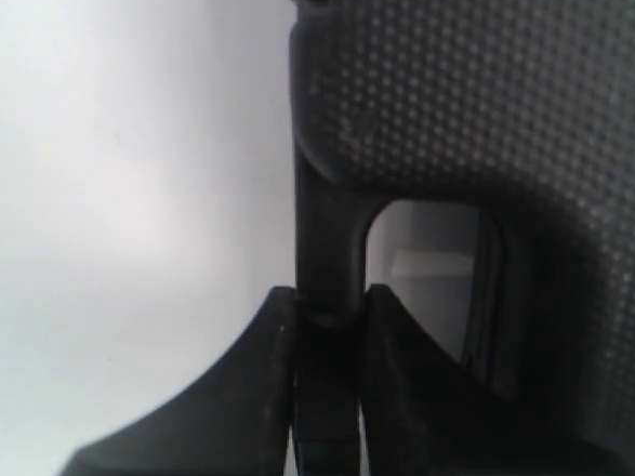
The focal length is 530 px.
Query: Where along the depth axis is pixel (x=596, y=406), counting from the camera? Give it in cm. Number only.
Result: 9.4
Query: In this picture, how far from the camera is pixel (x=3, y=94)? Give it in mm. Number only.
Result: 145
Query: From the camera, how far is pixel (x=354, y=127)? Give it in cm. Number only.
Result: 8.1
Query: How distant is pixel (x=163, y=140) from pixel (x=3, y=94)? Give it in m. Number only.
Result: 0.045
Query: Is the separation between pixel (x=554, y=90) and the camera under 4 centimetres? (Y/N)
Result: N
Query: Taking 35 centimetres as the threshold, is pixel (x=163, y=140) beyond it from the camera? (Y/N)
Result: N
